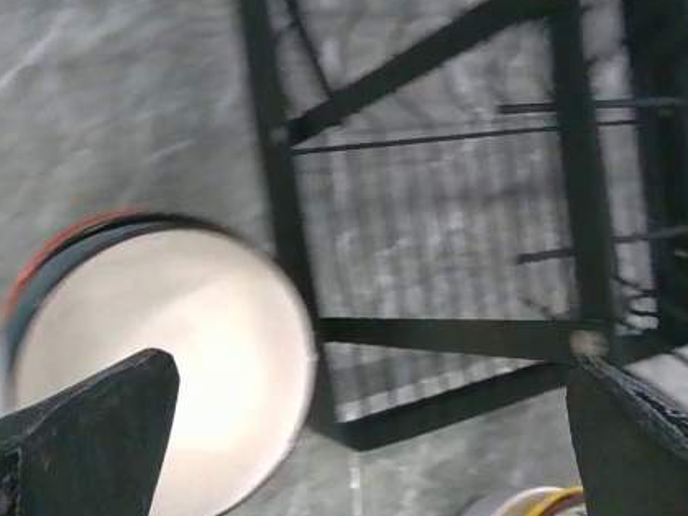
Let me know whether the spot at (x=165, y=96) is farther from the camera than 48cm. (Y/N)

N

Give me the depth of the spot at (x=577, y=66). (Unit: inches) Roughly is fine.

Its depth is about 7in.

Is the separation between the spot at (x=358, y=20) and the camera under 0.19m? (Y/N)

N

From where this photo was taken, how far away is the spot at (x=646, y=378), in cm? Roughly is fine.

Maybe 52cm.

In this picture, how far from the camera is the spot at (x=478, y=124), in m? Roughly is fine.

That's 0.46m.

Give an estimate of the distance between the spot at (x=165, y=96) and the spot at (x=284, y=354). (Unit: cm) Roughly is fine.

Straight line: 17cm.

